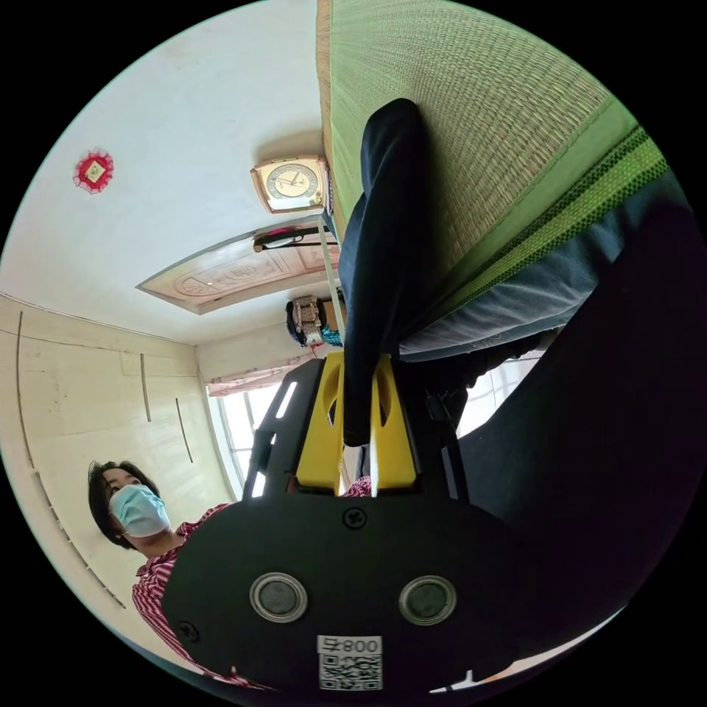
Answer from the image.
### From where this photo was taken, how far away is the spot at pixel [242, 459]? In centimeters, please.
I'd estimate 435.7 centimeters.

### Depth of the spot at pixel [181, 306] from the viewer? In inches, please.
I'd estimate 88.8 inches.

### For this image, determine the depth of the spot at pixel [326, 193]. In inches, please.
It's roughly 44.2 inches from the lens.

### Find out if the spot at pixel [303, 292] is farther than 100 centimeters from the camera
Yep

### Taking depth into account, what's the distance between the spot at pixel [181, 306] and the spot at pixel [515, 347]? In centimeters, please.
About 354.7 centimeters apart.

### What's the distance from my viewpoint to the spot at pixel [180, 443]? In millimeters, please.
I'd estimate 3022 millimeters.

